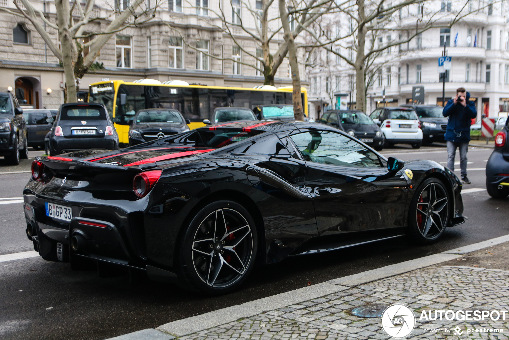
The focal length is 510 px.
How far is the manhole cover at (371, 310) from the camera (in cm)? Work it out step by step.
Edges: (350, 311), (385, 309)
Physical span ≈ 22.4 cm
Span in pixels = √((385 - 350)² + (311 - 309)²) = 35 px
Distance from the camera = focal length × physical span / span in pixels = 510 × 22.4 / 35 = 326.4 cm
